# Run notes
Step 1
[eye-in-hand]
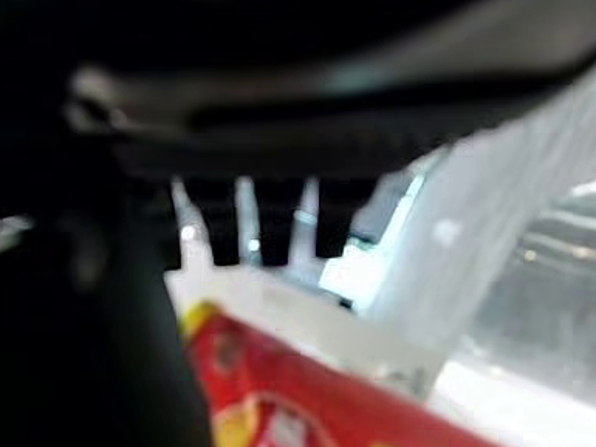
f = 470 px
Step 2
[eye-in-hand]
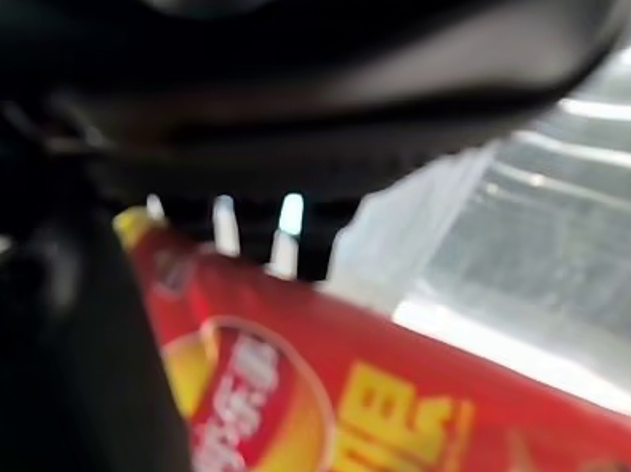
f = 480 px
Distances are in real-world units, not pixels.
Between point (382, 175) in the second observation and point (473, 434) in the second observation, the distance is 5.0 cm.
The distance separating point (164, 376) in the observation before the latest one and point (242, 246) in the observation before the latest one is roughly 9.8 cm.
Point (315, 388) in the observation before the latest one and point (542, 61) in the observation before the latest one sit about 7.5 cm from each other.
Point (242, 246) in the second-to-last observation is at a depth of 15.6 cm.
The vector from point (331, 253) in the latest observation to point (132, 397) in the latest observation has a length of 10.7 cm.
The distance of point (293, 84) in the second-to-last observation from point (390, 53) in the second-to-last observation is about 1.1 cm.
